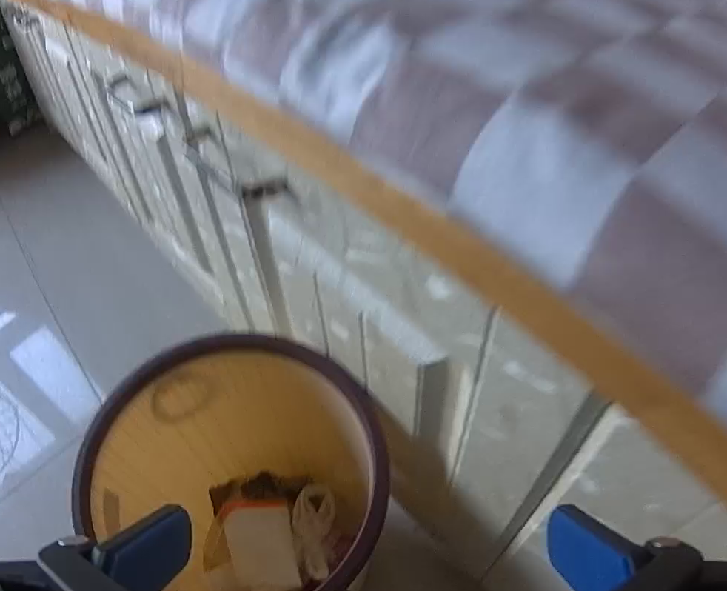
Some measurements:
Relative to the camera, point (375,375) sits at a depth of 38 centimetres.
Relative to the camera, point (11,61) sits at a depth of 112 centimetres.
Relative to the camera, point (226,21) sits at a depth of 20 centimetres.
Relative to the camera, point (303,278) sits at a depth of 39 centimetres.
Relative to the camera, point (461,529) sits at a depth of 42 centimetres.
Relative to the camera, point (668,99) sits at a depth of 14 centimetres.
